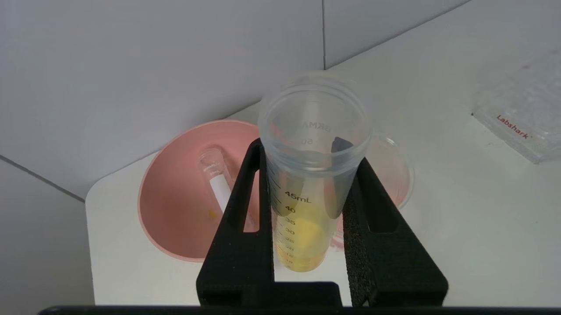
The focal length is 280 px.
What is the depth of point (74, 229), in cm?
43.8
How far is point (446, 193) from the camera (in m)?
0.31
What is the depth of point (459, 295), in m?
0.26
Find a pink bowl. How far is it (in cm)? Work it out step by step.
Position in the image: (175, 218)
Edges: (160, 249), (217, 120)
Size in the image = √((217 - 160)² + (249 - 120)²) = 141 px
Real size ≈ 14.2 cm
Depth = focal length · real size / size in the image = 280 · 14.2 / 141 = 28.2 cm
